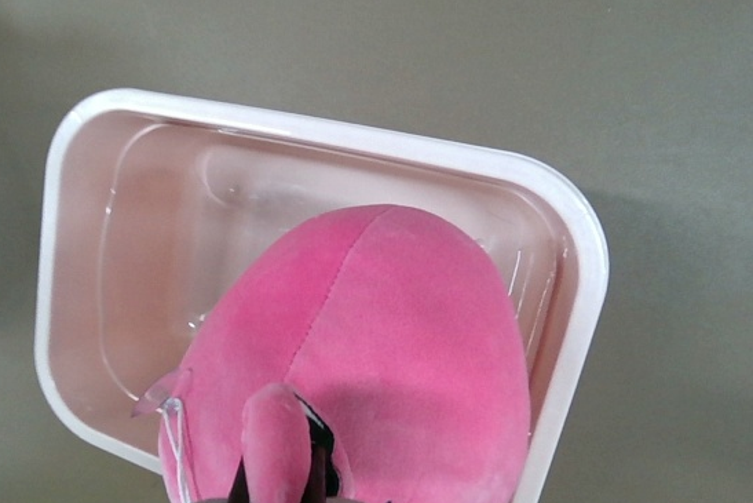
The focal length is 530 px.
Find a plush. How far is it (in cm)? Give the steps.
Position in the image: (375, 313)
Edge pixels: (160, 456), (520, 339)
Span in the image = sqrt((520 - 160)^2 + (456 - 339)^2) = 379 px
Physical span ≈ 13.9 cm
Depth = focal length * physical span / span in the image = 530 * 13.9 / 379 = 19.4 cm
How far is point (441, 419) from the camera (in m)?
0.179
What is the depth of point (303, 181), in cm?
42.6
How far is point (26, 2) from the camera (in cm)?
48.7
